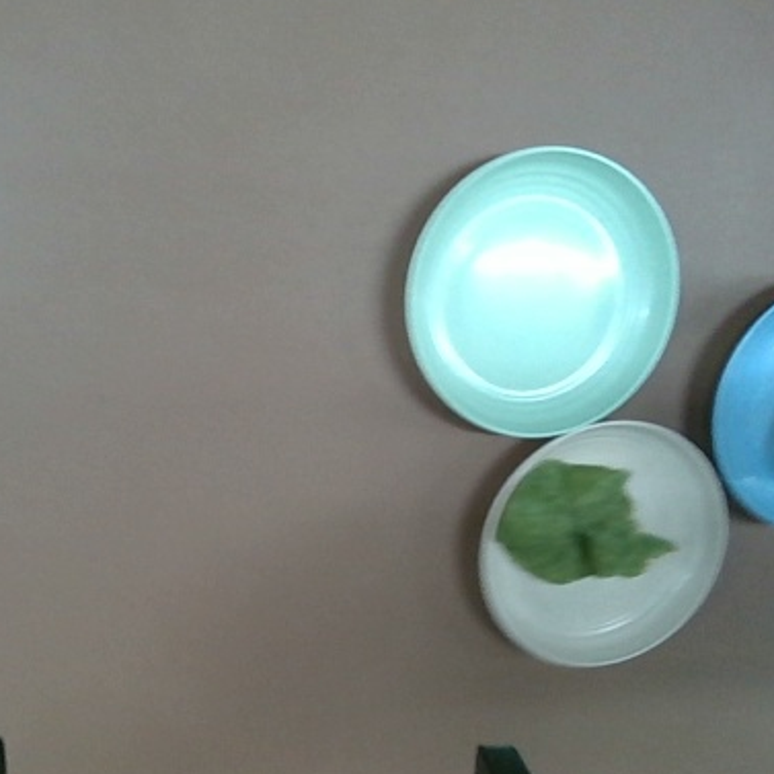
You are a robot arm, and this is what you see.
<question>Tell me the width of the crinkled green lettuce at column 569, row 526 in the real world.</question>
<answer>about 9.5 centimetres</answer>
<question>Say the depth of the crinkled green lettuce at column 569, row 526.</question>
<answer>about 59.7 centimetres</answer>
